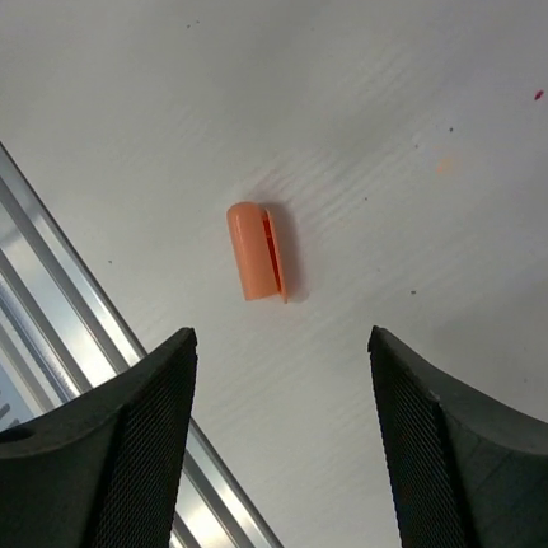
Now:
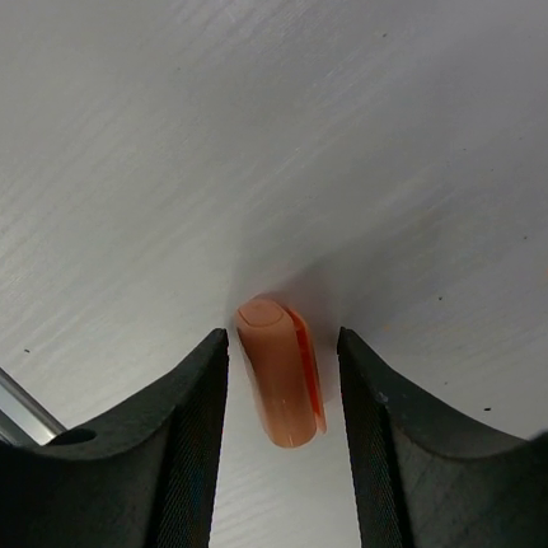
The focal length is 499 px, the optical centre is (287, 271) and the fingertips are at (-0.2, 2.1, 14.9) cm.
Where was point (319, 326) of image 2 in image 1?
[280, 215]
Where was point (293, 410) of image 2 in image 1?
[256, 274]
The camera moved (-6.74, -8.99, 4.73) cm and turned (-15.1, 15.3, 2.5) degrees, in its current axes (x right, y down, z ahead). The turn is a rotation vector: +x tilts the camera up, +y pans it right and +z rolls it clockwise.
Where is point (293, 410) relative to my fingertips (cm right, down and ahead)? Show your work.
Same point in image 1: (256, 274)
Lens distortion: small
Corrected for the turn = (256, 274) rotated by (15.1, -15.3, -2.5) degrees = (109, 140)
Disparity in y = 140 - 410 = -270 px
Pixels from centre = 140 - 271 = -131 px
Depth = (focal length · move down - pixels from centre · move ahead) / disparity = (499 · (-8.99) - (-131) · 4.73) / (-270) = (-4486.01 - (-619.63)) / (-270) = -3866.38 / (-270) = 14.3 cm
Right of the camera = (x - centre x) · depth / focal length = (293 - 287) · 14.3 / 499 = 0.2 cm
Down from the camera = (y - centre y) · depth / focal length = (410 - 271) · 14.3 / 499 = 4.0 cm
From the fingertips = (right, down, depth) - fingertips = (0.2, 4.0, 14.3) - (-0.2, 2.1, 14.9) = (0.4, 1.9, -0.6) cm
Between the fingers? yes
